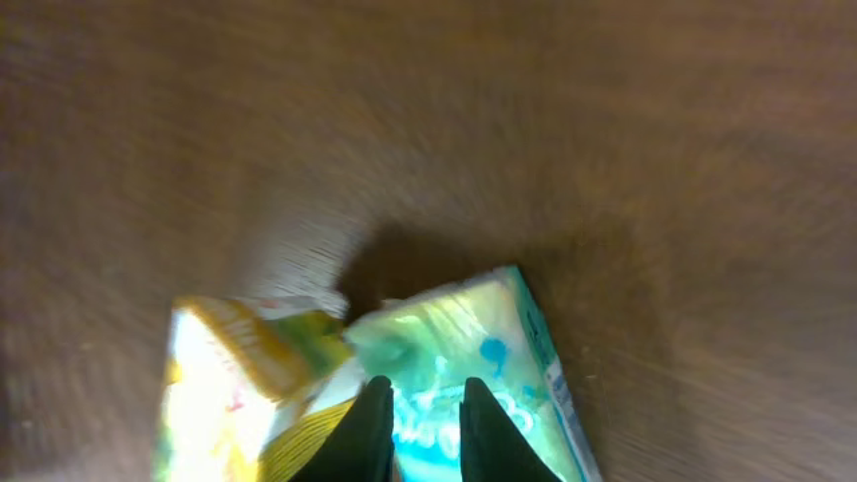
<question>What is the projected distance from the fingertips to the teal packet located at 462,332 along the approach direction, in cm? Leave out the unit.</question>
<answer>2.2</answer>
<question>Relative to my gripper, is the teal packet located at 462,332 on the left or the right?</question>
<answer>right</answer>
